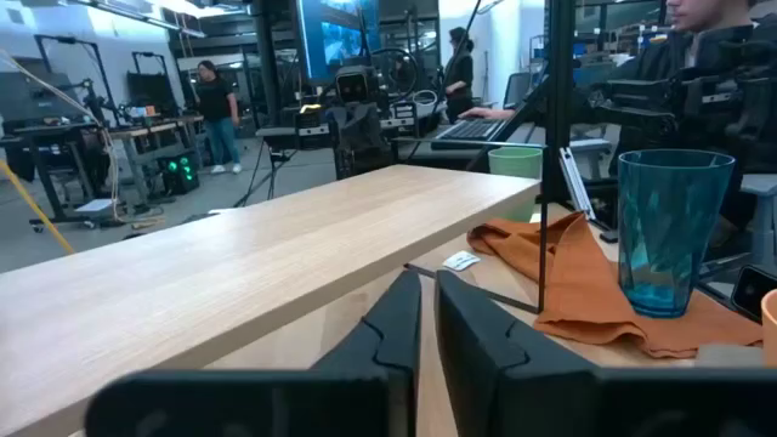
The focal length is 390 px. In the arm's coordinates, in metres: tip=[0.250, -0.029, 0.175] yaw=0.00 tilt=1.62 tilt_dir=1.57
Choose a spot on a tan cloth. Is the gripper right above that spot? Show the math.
Tan cloth: pixel (589, 316)
Spot straight below the gripper: (434, 417)
Error right in the picture ~ 0.168 m
Error up in the picture ~ 0.238 m
Picture right, in the arm's axes = (cos(yaw), sin(yaw)) = (cos(0.00), sin(0.00)) = (1.000, 0.000)
Picture up, in the arm's axes = (-sin(yaw), cos(yaw)) = (0.000, 1.000)
Move = error right * picture right + error up * picture up = 0.168 * (1.000, 0.000) + 0.238 * (0.000, 1.000) = (0.168, 0.238) m
Target = tip + move = (0.250, -0.029) + (0.168, 0.238) = (0.418, 0.209) m
Length of the move = sqrt(0.168**2 + 0.238**2) = 0.291 m
Lined up (within 0.02 m)? 0.291 >= 0.02, so no
